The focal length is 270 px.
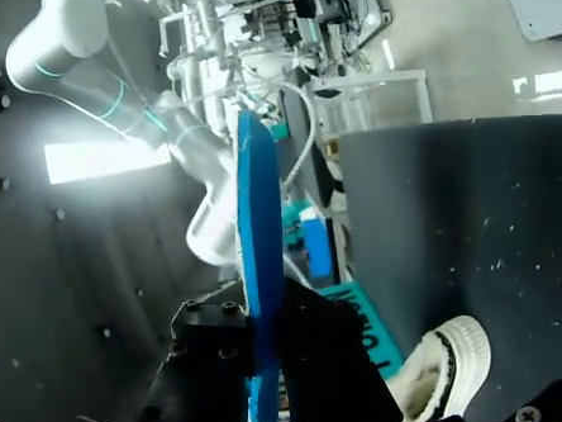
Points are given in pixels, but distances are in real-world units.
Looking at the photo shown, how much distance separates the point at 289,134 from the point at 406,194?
2.119 meters

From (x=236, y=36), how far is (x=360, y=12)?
2420mm

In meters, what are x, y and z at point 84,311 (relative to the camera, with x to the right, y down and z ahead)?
(-2.040, 1.134, 2.128)

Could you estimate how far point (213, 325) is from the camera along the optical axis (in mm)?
75

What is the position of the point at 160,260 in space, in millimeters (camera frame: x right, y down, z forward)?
(-1801, 780, 3707)

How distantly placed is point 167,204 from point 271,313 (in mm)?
4389

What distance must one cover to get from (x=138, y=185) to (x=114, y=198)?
56.4cm

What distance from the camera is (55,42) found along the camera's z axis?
0.685 feet

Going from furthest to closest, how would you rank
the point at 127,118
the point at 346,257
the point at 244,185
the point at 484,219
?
the point at 346,257 > the point at 127,118 > the point at 484,219 > the point at 244,185

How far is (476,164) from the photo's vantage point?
0.565ft

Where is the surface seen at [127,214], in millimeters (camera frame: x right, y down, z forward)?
(-1998, 92, 3092)

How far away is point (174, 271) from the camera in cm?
399.8

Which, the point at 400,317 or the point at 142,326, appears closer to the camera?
the point at 400,317

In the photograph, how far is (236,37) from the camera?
3237 mm

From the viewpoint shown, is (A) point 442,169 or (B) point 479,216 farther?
(A) point 442,169

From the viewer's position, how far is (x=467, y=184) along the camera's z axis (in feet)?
0.623

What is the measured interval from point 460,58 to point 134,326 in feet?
13.116

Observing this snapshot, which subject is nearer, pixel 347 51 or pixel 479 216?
pixel 479 216

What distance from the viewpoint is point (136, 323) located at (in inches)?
114.43

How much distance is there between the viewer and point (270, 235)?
0.288ft

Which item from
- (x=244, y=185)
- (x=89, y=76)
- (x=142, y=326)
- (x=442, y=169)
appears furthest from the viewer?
(x=142, y=326)

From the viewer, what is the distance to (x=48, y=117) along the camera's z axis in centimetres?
167.2

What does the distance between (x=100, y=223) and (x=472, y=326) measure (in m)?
3.301
